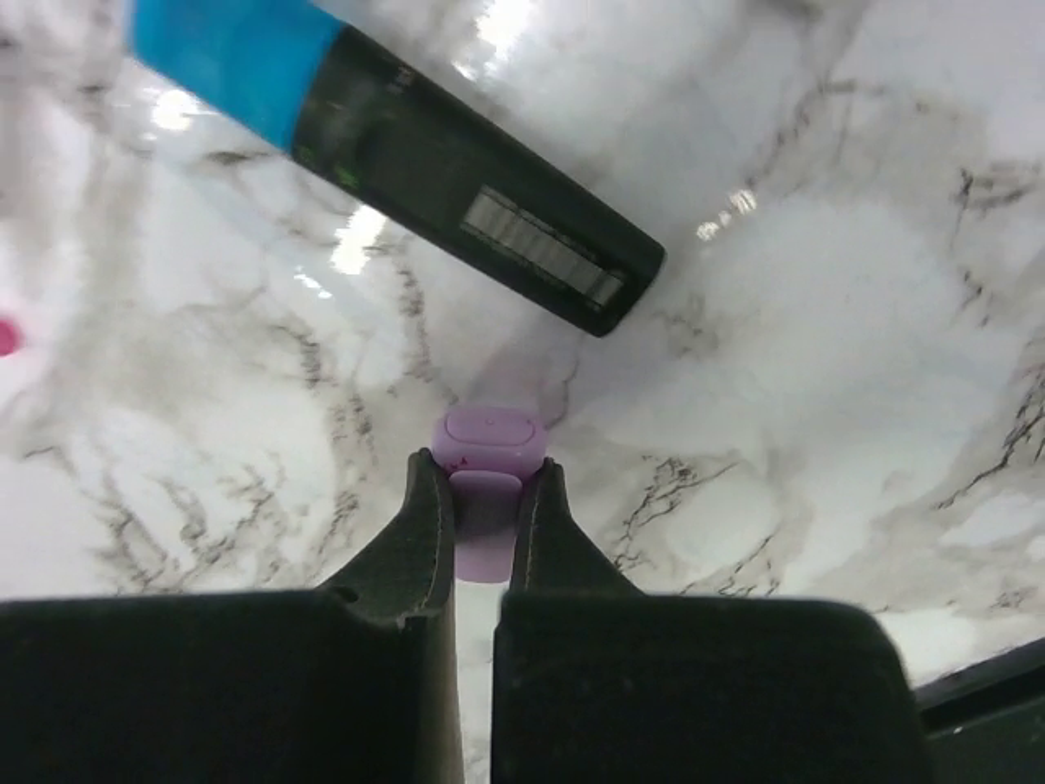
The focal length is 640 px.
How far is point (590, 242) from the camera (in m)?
0.123
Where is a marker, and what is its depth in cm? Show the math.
Pixel: (291, 72)
Opposite edges: (356, 197), (431, 82)
Size in pixels = sqrt((431 - 356)**2 + (197 - 82)**2) = 137 px
Actual size ~ 2.5 cm
Distance = focal length * actual size / size in pixels = 640 * 2.5 / 137 = 11.7 cm
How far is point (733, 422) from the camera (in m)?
0.155
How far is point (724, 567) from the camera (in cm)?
18.2
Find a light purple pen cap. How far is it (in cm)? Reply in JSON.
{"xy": [492, 448], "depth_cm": 12.8}
